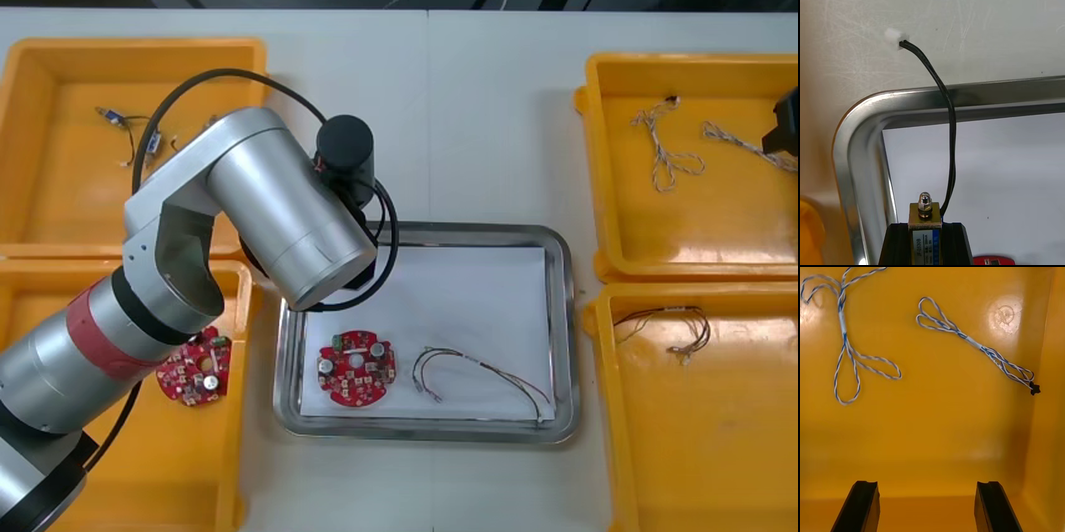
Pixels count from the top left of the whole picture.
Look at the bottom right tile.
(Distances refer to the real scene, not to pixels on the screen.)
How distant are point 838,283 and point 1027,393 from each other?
0.23 m

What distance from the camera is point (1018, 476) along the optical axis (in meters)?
0.27

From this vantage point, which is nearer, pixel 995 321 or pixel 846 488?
pixel 995 321

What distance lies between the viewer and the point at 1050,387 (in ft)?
0.74

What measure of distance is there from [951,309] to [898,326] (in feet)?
0.18

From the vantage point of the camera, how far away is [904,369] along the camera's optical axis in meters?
0.22

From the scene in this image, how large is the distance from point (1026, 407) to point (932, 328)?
0.14 m

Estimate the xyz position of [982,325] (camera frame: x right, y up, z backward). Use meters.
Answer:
(0.052, 0.077, -0.222)

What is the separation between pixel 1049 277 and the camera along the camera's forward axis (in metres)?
0.22

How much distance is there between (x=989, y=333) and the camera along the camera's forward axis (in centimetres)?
22.5

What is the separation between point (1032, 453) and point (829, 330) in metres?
0.26

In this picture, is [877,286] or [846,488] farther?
[846,488]

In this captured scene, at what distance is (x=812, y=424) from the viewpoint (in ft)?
0.74

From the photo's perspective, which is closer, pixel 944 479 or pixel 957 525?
pixel 957 525

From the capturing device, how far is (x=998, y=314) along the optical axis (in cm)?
22.1

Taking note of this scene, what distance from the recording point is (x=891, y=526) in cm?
23.7

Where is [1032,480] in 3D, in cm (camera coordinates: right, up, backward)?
(11.8, -9.5, -26.5)
